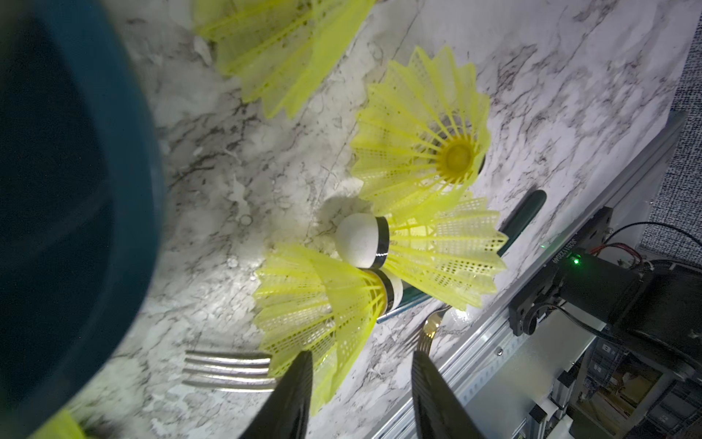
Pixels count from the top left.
[request] Estimate the camera's range to point (235, 323). Report lengths in cm. Roughly is fine.
[reply] 12 centimeters, roughly.
[request] Not the pixel distance, the real one: how far is point (648, 272) from point (517, 224), in cm? Roughly is fine.
[reply] Around 17 centimeters, point to point.
[request] Is point (347, 105) set back farther from the camera than point (517, 224)? True or false?
[reply] False
[request] Tell me how far into the scene point (400, 420) sits, measured from the camera. Report lengths in cm. Roughly is fine.
[reply] Roughly 26 centimeters from the viewpoint.
[request] Tell me how far into the scene point (381, 23) sits, measured from the camera. Report lengths in cm. Roughly is fine.
[reply] Roughly 11 centimeters from the viewpoint.
[request] So how far away from us is point (648, 272) in this picture, in cm? Roughly is fine.
[reply] Estimated at 25 centimeters.
[request] Check: point (233, 379) nearer than 18 centimeters to camera? True or false?
[reply] True
